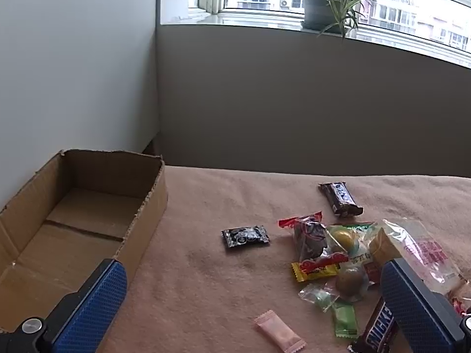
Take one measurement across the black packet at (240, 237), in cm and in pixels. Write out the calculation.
Physical size ≈ 5.1 cm
Edge pixels: (223, 240), (267, 234)
Apparent size = √((267 - 223)² + (240 - 234)²) = 44 px
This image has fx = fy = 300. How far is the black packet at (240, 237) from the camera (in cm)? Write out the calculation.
Depth = focal length × physical size / apparent size = 300 × 5.1 / 44 = 34.8 cm
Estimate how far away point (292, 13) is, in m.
1.358
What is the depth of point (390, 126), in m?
0.823
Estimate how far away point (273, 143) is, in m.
0.872
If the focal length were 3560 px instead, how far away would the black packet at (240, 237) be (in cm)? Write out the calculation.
Depth = focal length × physical size / apparent size = 3560 × 5.1 / 44 = 412.6 cm
